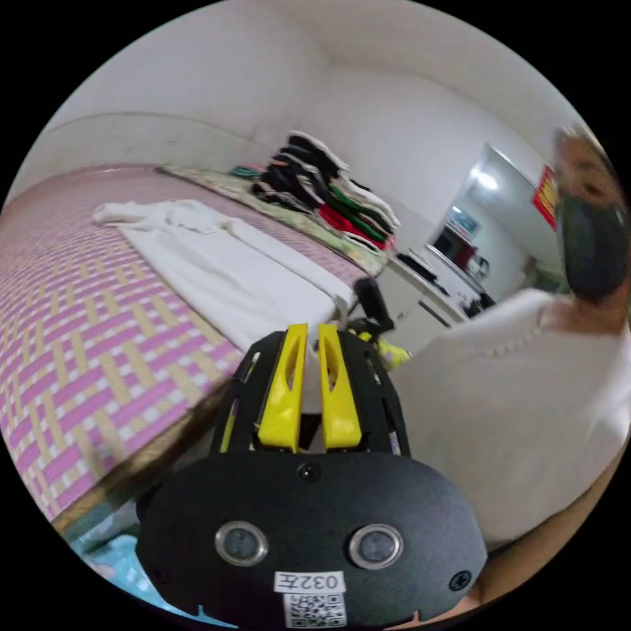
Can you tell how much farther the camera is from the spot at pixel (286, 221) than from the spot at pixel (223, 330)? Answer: My estimate is 0.562 m.
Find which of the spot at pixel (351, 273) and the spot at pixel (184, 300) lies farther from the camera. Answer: The spot at pixel (351, 273) sits farther back.
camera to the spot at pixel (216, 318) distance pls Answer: The camera is 0.217 m from the spot at pixel (216, 318).
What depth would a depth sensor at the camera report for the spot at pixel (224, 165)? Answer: It's roughly 1.569 m from the lens.
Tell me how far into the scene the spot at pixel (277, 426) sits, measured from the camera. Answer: It's about 0.062 m away.
